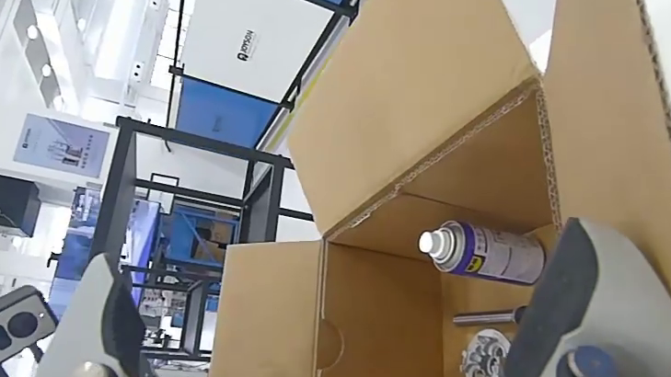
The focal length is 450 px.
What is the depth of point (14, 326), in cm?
29.0
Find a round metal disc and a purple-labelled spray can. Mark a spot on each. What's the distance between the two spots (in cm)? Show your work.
Round metal disc: at (484, 367), depth: about 35.9 cm
Purple-labelled spray can: at (495, 256), depth: about 35.6 cm
Offset across the image: about 9.0 cm
Depth offset = 35.9 - 35.6 = 0.3 cm
Distance = sqrt(offset across the image^2 + depth offset^2) = sqrt(9.0^2 + 0.3^2) = 9.0 cm
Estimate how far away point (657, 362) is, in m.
0.077
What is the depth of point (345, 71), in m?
0.362
